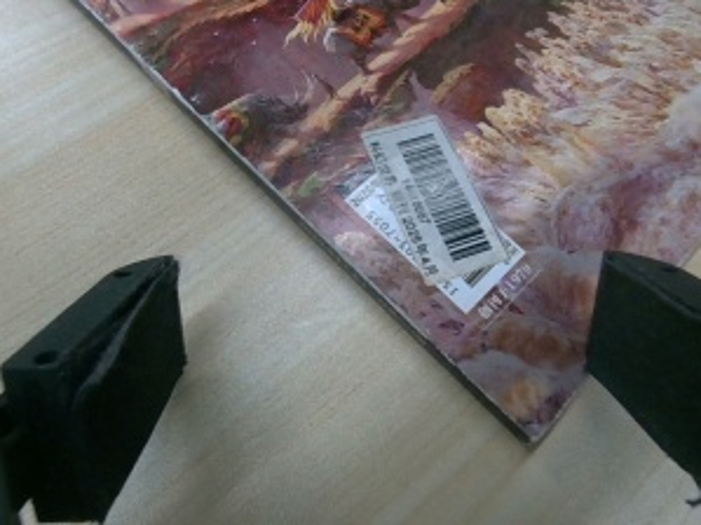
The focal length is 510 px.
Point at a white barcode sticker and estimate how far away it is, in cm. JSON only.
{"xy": [456, 247], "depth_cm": 10.9}
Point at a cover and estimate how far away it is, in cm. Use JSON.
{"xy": [498, 120], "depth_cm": 12.4}
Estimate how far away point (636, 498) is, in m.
0.10
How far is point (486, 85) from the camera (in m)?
0.13
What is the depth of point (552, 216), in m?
0.11
